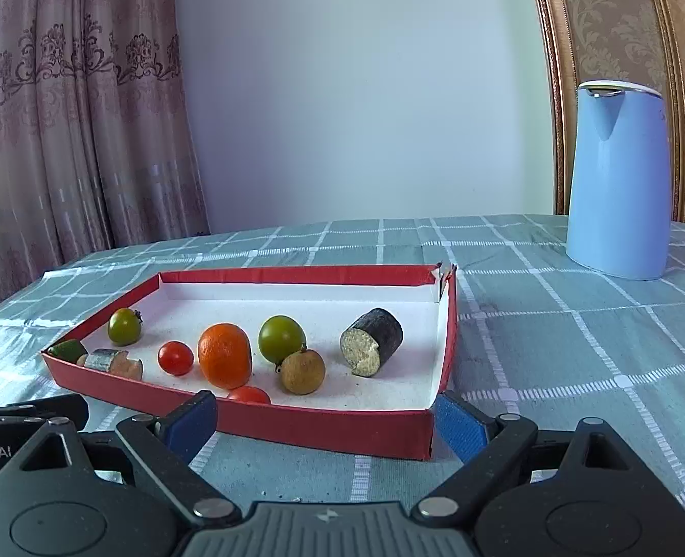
| depth reading for the surface at x=290, y=282 | 365 mm |
| depth reading for the surface at x=620, y=280 | 352 mm |
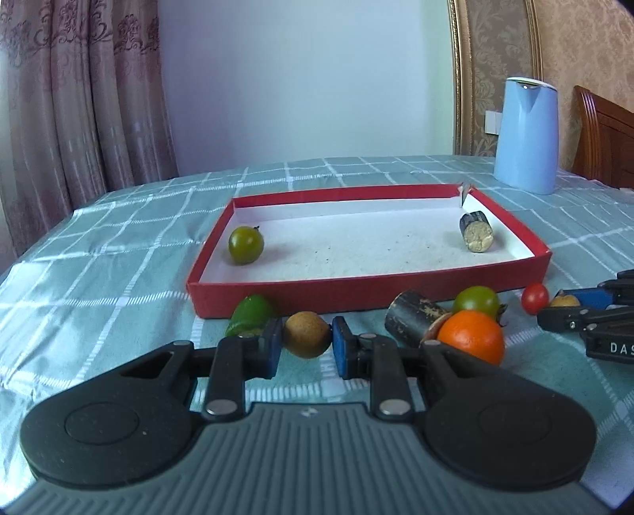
| depth reading for the surface at x=155, y=31 | 909 mm |
| depth reading for the surface at x=287, y=92 | 1052 mm |
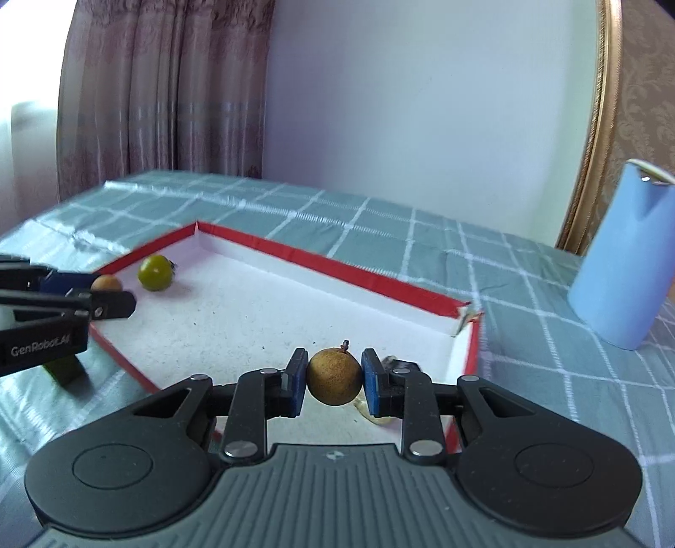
| depth reading for the surface at x=170, y=263 | 279 mm |
| depth reading for the surface at x=515, y=200 | 868 mm |
